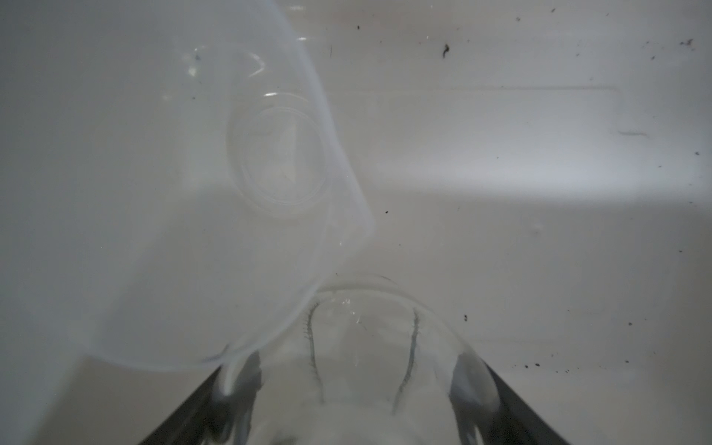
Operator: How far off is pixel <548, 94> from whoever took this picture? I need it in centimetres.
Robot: 12.4 centimetres
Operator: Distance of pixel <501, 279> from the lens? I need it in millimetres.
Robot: 148 millimetres
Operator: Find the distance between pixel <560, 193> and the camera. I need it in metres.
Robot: 0.135 metres
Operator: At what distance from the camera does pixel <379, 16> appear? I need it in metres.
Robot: 0.119 metres
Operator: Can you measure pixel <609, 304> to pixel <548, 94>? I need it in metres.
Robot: 0.123 metres
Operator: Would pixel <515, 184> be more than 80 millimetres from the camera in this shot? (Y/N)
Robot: Y
